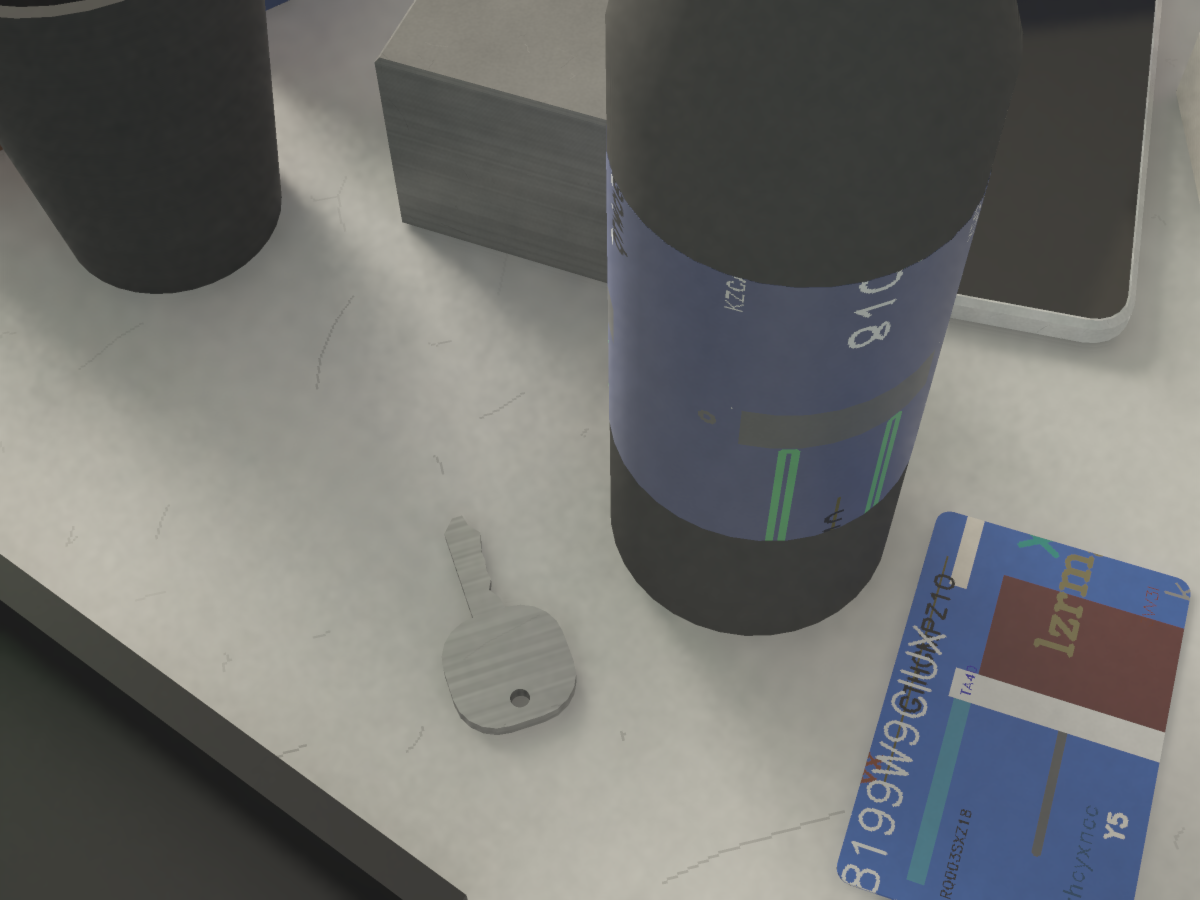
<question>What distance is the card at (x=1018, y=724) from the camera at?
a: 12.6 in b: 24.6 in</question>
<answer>a</answer>
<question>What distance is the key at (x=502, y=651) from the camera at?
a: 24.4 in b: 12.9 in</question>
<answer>b</answer>
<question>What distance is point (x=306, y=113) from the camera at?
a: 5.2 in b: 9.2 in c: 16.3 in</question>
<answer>c</answer>
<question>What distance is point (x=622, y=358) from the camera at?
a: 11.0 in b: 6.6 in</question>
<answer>a</answer>
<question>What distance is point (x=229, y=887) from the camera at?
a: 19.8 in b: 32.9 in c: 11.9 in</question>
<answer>c</answer>
